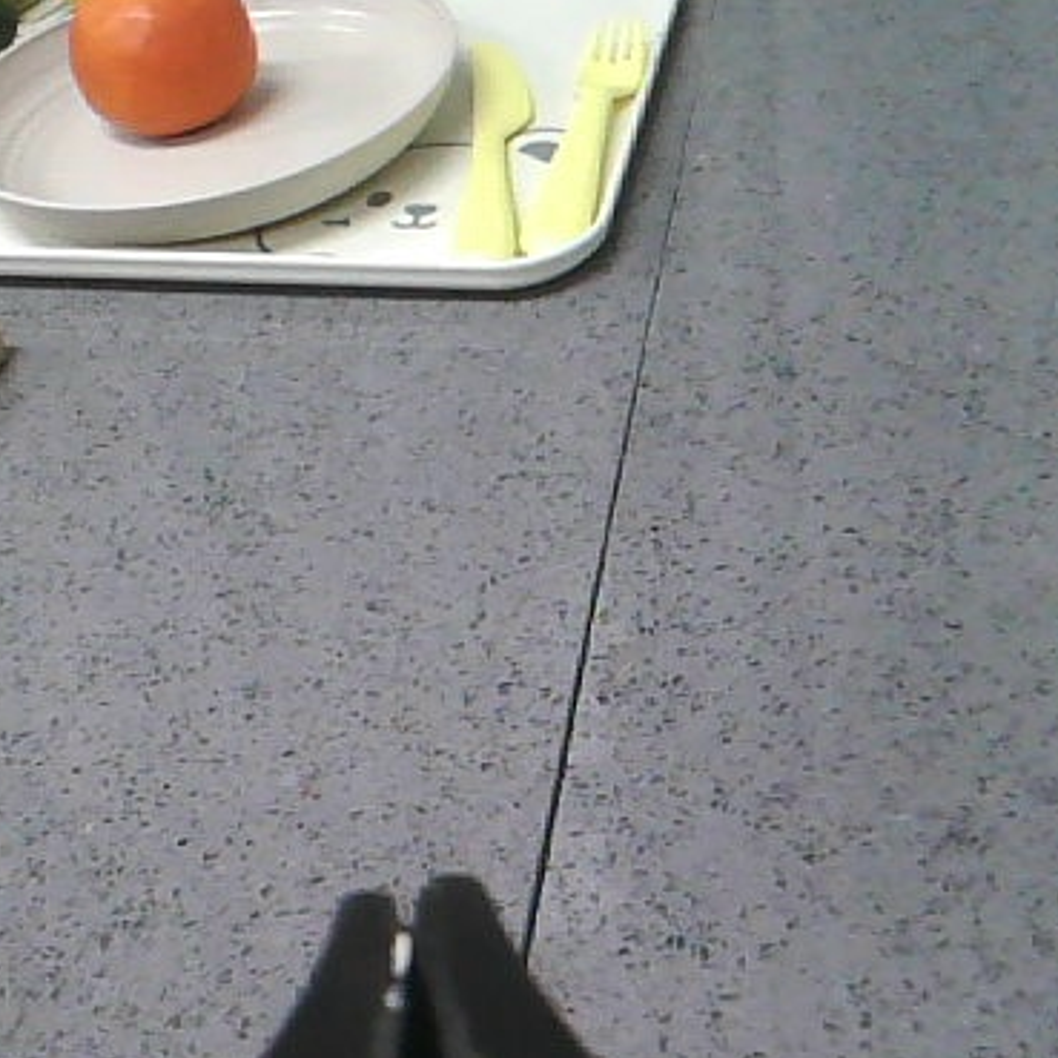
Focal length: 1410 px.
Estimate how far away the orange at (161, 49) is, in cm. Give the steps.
Actual size ≈ 6.8 cm
Edges: (75, 78), (247, 21)
Apparent size = √((247 - 75)² + (78 - 21)²) = 181 px
Distance = focal length × actual size / apparent size = 1410 × 6.8 / 181 = 53.0 cm
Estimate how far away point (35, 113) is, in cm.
58.5
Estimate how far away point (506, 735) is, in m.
0.329
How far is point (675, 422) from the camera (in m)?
0.401
